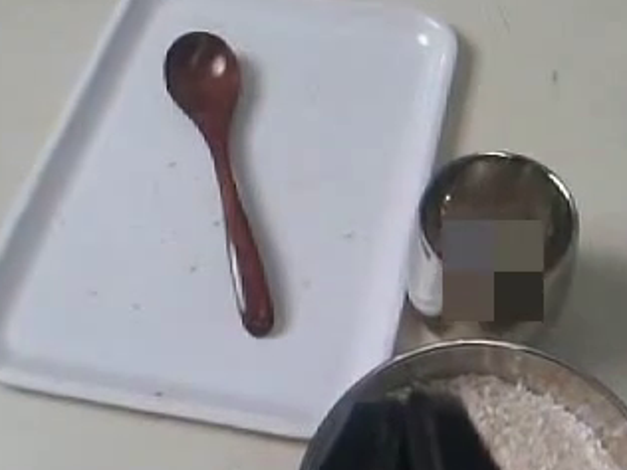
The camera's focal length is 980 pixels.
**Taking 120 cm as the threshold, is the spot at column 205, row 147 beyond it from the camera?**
No.

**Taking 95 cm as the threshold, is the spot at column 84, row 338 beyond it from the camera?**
No.

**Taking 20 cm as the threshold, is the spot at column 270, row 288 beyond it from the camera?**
Yes.

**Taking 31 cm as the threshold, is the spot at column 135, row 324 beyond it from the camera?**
Yes.

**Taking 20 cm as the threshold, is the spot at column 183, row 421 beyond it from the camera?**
Yes.

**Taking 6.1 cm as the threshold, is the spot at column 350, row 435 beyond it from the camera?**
Yes.

